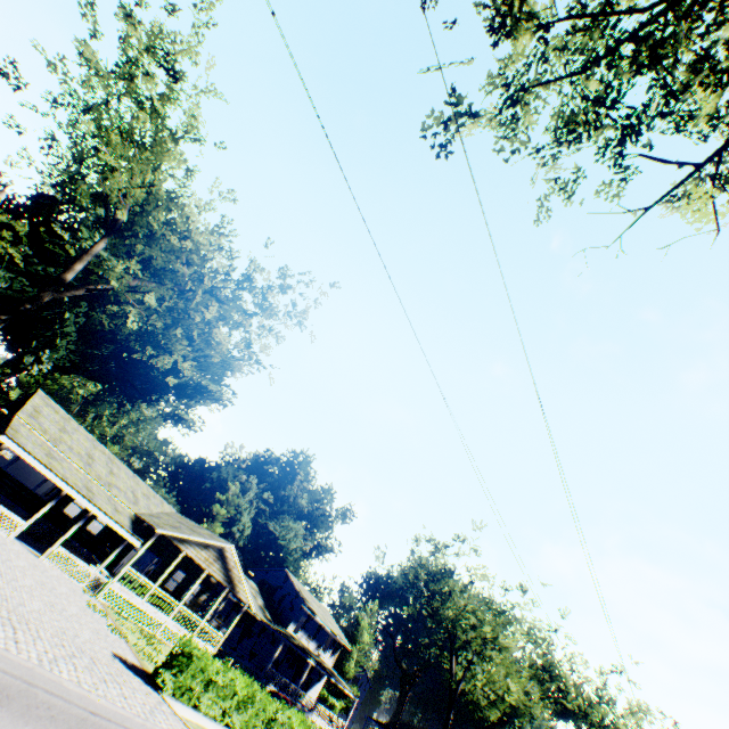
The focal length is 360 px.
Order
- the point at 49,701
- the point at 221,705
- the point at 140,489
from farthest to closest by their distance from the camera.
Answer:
1. the point at 140,489
2. the point at 221,705
3. the point at 49,701

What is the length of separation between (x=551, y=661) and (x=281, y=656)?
3942 centimetres

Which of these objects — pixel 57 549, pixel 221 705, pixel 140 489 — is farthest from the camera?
pixel 140 489

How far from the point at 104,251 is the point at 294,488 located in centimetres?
4768

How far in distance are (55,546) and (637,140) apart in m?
30.7

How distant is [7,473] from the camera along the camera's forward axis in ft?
72.1

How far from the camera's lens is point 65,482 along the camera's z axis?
68.6ft

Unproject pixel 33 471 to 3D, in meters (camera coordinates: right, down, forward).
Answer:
(-28.23, 9.09, 31.09)

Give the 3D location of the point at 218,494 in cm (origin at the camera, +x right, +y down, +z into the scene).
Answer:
(-2088, 1861, 5200)

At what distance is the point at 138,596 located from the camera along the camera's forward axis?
23500 millimetres

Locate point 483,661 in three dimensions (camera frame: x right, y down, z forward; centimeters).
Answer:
(1327, 3307, 4062)

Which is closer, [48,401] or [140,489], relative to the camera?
[48,401]

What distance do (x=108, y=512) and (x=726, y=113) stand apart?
32159 millimetres

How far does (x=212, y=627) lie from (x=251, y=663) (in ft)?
49.1

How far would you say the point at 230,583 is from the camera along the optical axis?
28031 mm

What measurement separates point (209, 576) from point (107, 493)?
1207cm

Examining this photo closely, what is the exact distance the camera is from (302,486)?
66.8 meters

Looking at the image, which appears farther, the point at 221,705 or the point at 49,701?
the point at 221,705

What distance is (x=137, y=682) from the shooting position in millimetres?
14352

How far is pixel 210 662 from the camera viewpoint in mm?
17172

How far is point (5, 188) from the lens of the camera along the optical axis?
140 feet

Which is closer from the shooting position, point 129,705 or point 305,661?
point 129,705

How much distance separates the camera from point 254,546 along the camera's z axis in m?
63.2
